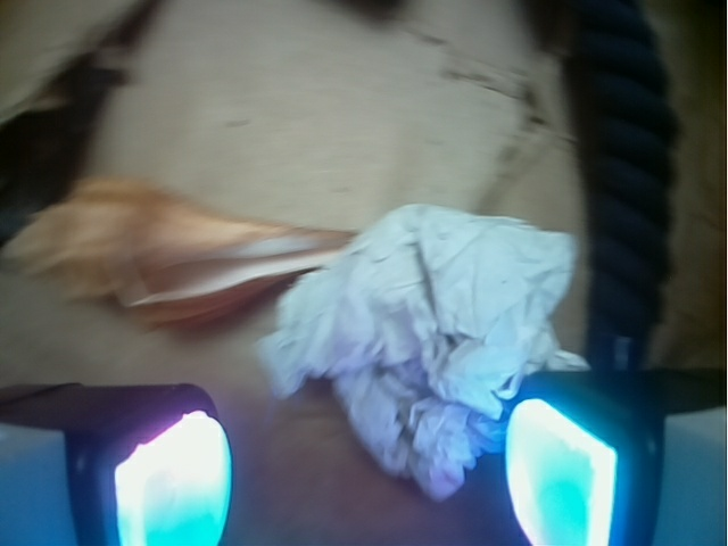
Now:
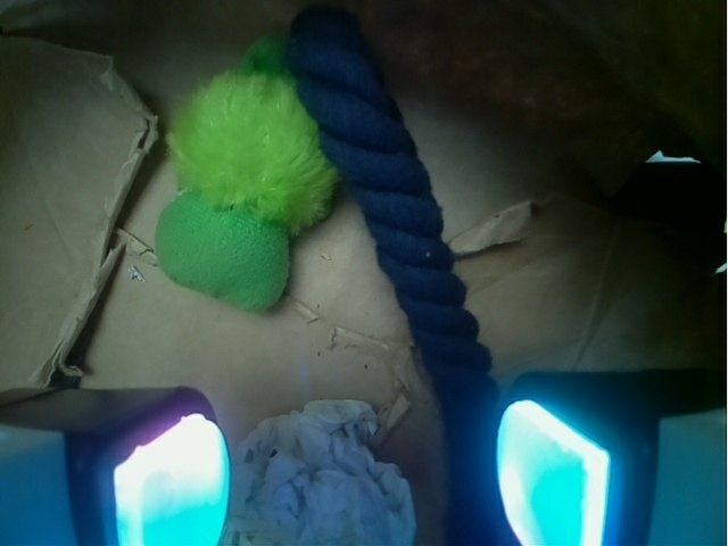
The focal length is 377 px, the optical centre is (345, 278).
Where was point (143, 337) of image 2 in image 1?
out of view
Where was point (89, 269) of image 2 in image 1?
out of view
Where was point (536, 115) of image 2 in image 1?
out of view
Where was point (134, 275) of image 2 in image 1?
out of view
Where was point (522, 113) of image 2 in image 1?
out of view
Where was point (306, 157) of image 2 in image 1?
out of view
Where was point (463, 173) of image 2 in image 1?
out of view
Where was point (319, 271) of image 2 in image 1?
out of view
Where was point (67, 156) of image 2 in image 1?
out of view
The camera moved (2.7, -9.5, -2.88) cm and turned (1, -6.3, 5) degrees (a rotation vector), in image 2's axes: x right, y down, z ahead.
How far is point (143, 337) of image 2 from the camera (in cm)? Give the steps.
In image 1: out of view, so can't triangulate
Depth ≈ 12.1 cm
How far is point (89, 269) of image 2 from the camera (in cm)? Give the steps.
In image 1: out of view, so can't triangulate
Depth ≈ 12.1 cm
